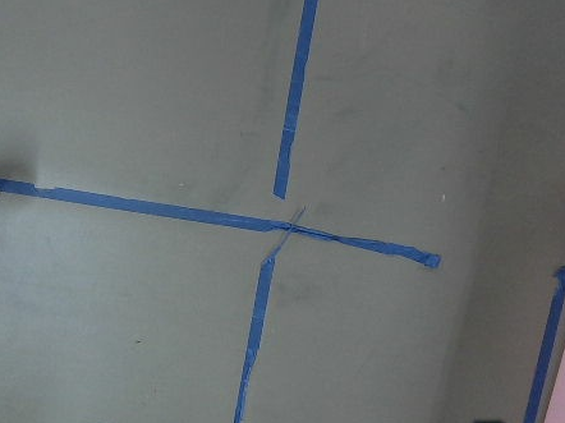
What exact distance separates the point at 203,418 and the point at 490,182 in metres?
0.293

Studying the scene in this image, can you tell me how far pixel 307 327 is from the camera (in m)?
0.472

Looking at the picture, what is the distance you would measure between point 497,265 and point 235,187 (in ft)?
0.707

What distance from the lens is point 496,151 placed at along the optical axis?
471 mm

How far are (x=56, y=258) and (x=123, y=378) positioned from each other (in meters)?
0.109

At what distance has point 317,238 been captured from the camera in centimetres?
46.6

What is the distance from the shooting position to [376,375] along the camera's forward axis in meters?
0.480

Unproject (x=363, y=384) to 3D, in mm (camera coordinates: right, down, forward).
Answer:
(65, 139, 480)

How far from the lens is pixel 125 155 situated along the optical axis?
0.449 meters

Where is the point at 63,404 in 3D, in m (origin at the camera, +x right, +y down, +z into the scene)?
(-0.175, 0.155, 0.462)

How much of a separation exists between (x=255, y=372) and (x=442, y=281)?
0.165 m

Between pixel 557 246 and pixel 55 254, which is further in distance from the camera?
pixel 557 246

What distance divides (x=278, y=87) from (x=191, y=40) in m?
0.074

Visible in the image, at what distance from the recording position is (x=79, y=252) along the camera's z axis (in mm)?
452

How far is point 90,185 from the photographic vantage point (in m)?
0.449

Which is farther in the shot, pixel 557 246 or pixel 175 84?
pixel 557 246

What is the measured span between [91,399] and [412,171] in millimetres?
311

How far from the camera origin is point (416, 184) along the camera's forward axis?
1.537ft

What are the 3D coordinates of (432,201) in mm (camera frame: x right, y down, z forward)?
(116, -8, 471)

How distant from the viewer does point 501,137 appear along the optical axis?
47.0 centimetres
